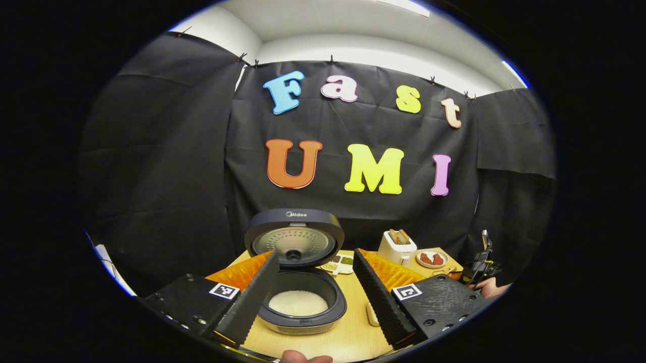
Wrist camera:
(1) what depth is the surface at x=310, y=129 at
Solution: 83.3 centimeters.
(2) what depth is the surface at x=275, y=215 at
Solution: 27.0 centimeters.
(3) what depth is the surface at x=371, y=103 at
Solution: 80.3 centimeters.
